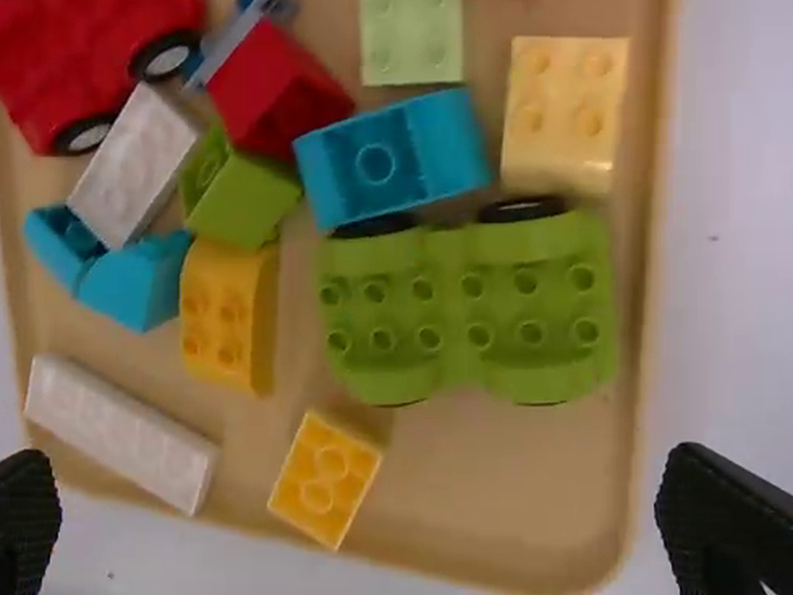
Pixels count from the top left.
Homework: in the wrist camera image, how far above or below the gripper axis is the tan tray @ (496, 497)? Nudge it 11.3 cm down.
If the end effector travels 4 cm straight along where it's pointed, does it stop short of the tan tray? Yes
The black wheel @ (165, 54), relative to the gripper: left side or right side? Left, that's it.
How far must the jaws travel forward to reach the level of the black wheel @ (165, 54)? Roughly 16.7 cm ahead of the tips.
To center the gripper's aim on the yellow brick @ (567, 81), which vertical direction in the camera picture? Go up to aim at the yellow brick @ (567, 81).
